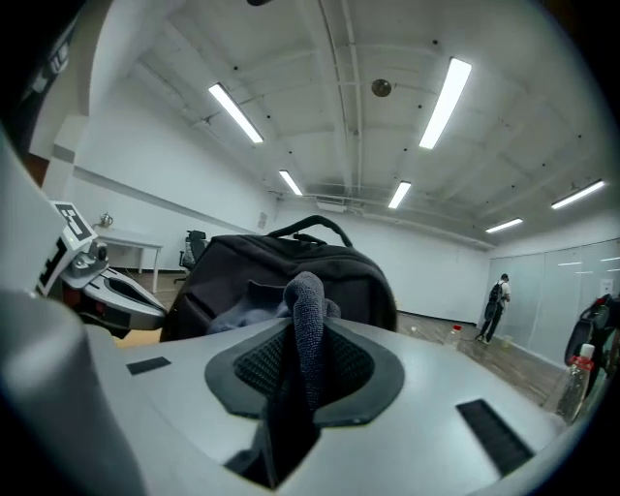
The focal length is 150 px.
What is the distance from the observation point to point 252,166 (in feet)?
11.904

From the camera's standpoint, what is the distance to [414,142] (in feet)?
6.936

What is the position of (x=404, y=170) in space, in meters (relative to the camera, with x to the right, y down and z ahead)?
(2.345, -1.837, 2.934)

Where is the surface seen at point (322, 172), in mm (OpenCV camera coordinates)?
(405, -2031, 3818)

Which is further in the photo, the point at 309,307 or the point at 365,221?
the point at 365,221

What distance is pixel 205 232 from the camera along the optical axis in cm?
314.7

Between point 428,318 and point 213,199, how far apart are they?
6.944 metres

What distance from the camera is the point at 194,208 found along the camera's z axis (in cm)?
271.7

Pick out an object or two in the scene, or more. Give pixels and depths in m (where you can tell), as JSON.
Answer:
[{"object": "person", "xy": [498, 306]}, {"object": "cloth", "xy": [307, 321], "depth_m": 0.086}]

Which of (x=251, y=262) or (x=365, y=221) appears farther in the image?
(x=365, y=221)

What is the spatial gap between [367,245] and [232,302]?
4723 mm

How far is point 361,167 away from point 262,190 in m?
3.146

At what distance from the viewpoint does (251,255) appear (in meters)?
0.217

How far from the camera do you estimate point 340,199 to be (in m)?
4.327

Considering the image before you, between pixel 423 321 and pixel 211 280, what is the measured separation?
515.1 cm

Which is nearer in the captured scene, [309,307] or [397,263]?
[309,307]

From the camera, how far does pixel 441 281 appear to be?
3.535m

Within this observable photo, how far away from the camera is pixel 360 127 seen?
2.032 m
